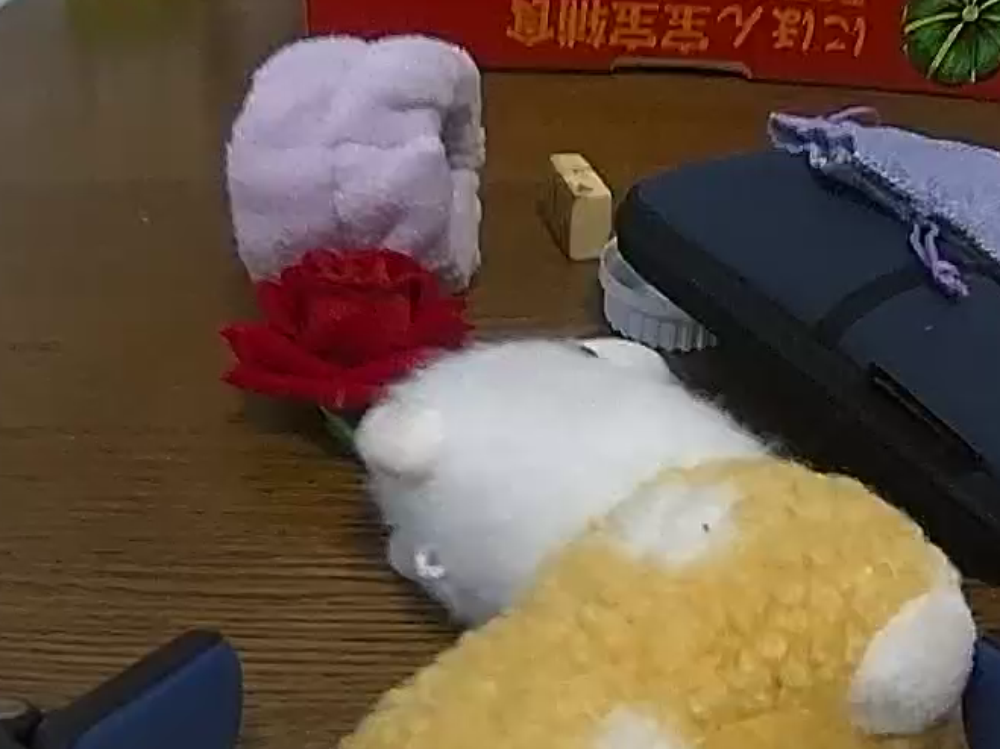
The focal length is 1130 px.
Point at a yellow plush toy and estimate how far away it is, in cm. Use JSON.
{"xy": [713, 702], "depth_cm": 13.4}
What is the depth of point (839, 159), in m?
0.279
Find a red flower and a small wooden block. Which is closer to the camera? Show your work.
Red flower: at (351, 319), depth: about 24.0 cm
Small wooden block: at (578, 202), depth: about 32.4 cm
Depths: 24.0 < 32.4
Closer to the camera: red flower
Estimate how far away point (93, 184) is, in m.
0.370
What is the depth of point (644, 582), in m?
0.145
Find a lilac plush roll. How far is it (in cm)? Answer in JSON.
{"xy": [351, 141], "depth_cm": 26.2}
